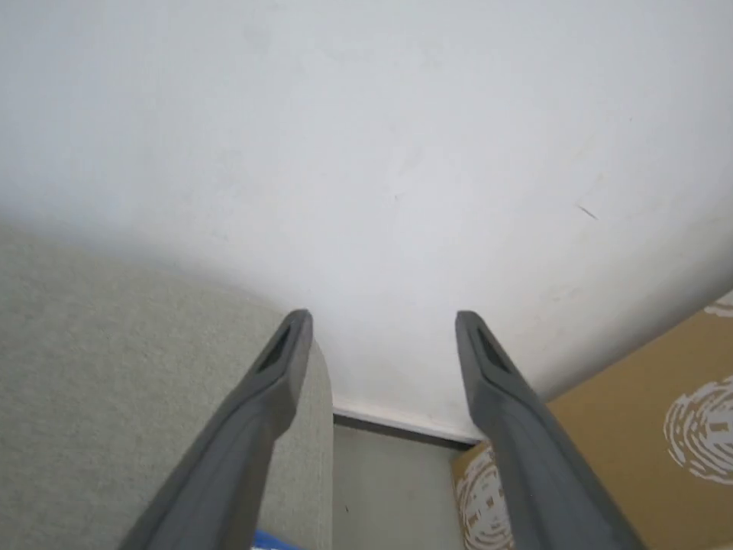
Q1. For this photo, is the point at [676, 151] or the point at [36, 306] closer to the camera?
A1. The point at [36, 306]

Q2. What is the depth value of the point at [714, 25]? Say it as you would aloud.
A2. Twenty-nine centimetres

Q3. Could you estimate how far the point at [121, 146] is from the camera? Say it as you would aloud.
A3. Thirty-five centimetres

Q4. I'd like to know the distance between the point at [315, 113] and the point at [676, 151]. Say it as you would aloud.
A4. Thirty-seven centimetres

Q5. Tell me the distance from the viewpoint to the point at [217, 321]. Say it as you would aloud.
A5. Thirty-six centimetres

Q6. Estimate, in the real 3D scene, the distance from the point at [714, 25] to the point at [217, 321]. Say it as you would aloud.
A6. Fifty-one centimetres

